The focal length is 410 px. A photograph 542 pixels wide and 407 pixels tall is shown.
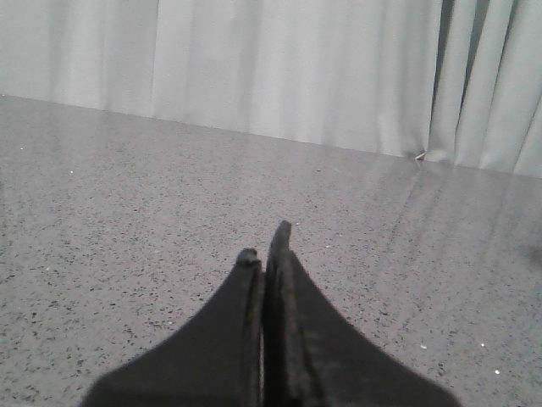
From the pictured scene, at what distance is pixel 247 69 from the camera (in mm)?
748

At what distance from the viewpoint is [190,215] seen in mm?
400

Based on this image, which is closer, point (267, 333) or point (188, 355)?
point (188, 355)

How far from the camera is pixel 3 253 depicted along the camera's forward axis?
0.962ft

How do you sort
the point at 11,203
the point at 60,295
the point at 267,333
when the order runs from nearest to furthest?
the point at 267,333
the point at 60,295
the point at 11,203

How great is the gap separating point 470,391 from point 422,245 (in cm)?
19.4

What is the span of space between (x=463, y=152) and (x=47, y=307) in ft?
2.468

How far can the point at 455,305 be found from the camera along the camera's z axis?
0.320 m

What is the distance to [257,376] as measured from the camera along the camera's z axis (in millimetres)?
77

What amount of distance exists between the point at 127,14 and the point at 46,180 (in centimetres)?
40.1

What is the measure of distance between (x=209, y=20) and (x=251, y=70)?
0.358ft

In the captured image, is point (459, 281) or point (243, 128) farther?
point (243, 128)

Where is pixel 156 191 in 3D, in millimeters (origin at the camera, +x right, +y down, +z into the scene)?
(-124, 7, 447)

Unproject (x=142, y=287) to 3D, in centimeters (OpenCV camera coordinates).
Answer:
(-8.7, 6.9, 28.1)

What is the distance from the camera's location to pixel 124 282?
0.927 ft

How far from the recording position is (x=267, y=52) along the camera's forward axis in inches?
29.11

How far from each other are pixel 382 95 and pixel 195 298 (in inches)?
23.22

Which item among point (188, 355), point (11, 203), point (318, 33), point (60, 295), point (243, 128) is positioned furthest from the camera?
point (243, 128)

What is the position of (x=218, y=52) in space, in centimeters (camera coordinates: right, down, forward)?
(-9.5, -23.4, 73.6)

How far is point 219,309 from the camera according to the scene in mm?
84

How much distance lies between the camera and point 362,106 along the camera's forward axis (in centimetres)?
76.4

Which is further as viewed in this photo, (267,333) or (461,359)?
(461,359)

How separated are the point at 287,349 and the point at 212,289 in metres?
0.226
